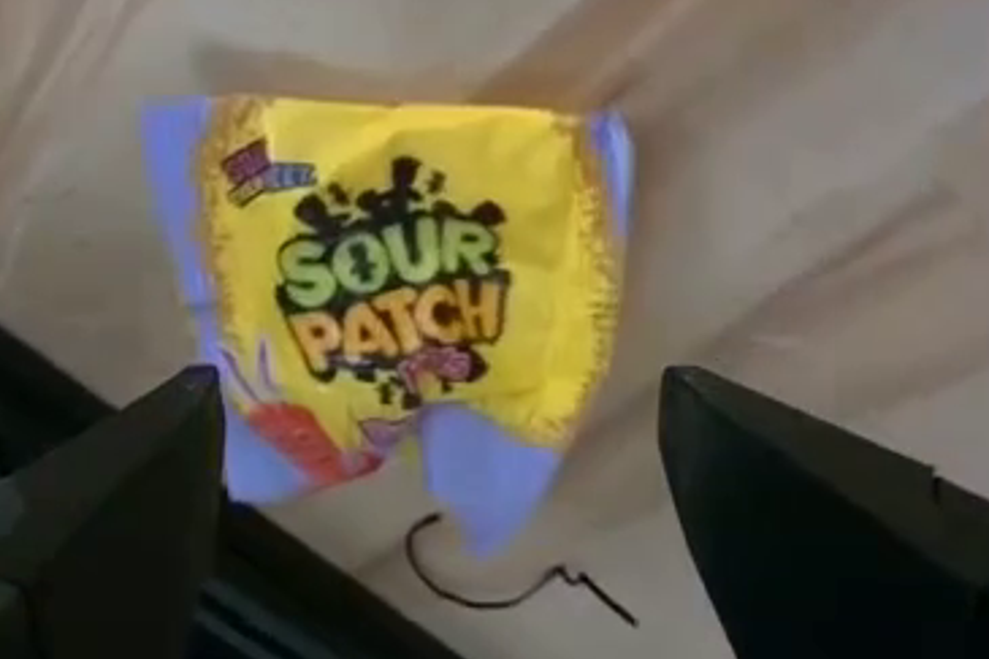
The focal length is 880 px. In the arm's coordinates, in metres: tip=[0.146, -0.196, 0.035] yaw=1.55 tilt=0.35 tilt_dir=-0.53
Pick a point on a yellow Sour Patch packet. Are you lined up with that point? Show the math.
Yellow Sour Patch packet: pixel (399, 307)
Going straight down, the gripper lands at: (467, 250)
Offset right in the image ≈ -0.010 m
Offset up in the image ≈ -0.011 m
Image right, in the arm's axes = (cos(yaw), sin(yaw)) = (cos(1.55), sin(1.55)) = (0.021, 1.000)
Image up, in the arm's axes = (-sin(yaw), cos(yaw)) = (-1.000, 0.021)
Move = offset right × image right + offset up × image up = -0.010 × (0.021, 1.000) + (-0.011) × (-1.000, 0.021) = (0.011, -0.010) m
Target = tip + move = (0.146, -0.196) + (0.011, -0.010) = (0.157, -0.206) m
Length of the move = √(0.011² + (-0.010)²) = 0.015 m
Lined up (within 0.02 m)? 0.015 < 0.02, so yes
